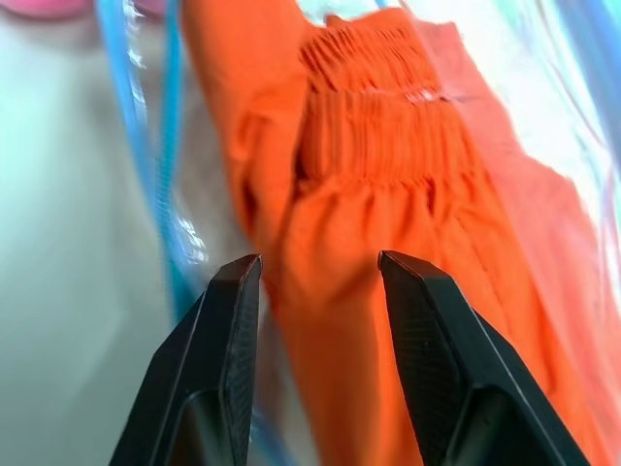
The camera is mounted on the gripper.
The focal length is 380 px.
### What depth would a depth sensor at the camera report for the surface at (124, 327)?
12.2 centimetres.

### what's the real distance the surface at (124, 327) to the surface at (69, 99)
9.0 centimetres.

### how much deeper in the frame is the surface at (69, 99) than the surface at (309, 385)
4.5 centimetres.

